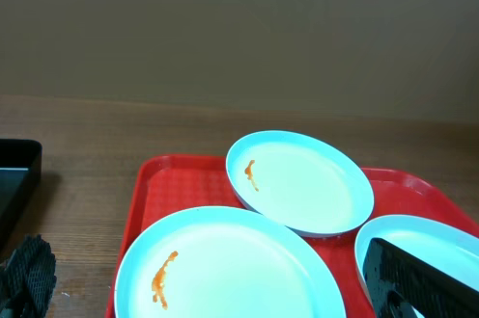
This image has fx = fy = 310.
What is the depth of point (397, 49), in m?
0.619
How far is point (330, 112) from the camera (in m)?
0.676
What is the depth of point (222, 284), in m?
0.277
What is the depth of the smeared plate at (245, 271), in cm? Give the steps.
True size ≈ 18.1 cm
Edge pixels: (122, 262), (323, 262)
Size in the image = 323 − 122 = 201 px
Distance from the camera = focal length × true size / size in the image = 310 × 18.1 / 201 = 27.9 cm
